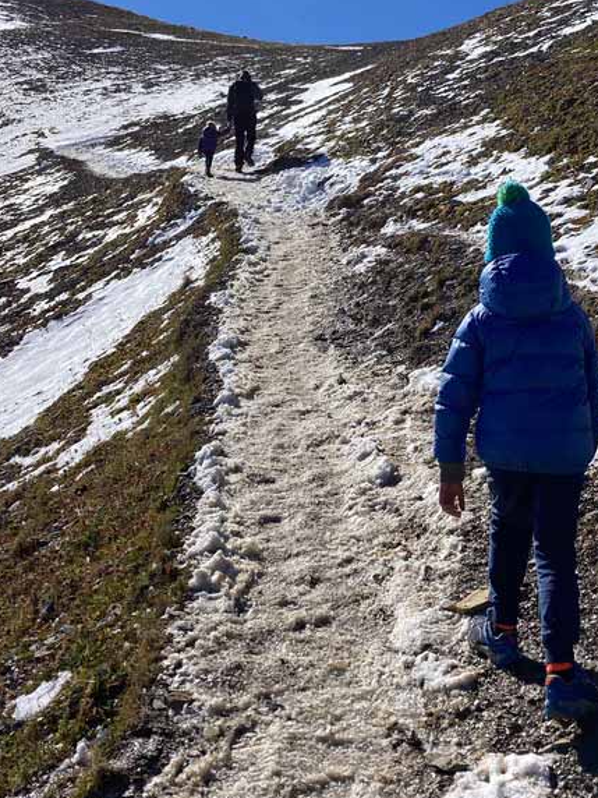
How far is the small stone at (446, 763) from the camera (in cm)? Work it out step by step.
Edges: (424, 760), (469, 765)
True span ≈ 29.4 cm
Span in pixels = sqrt((469 - 424)^2 + (765 - 760)^2) = 45 px
Focal length ≈ 800 px
Depth = focal length * true span / span in pixels = 800 * 29.4 / 45 = 522.7 cm
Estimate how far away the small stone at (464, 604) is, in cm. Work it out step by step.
Edges: (444, 609), (488, 590)
True span ≈ 40.1 cm
Span in pixels = sqrt((488 - 444)^2 + (609 - 590)^2) = 48 px
Depth = focal length * true span / span in pixels = 800 * 40.1 / 48 = 668.3 cm
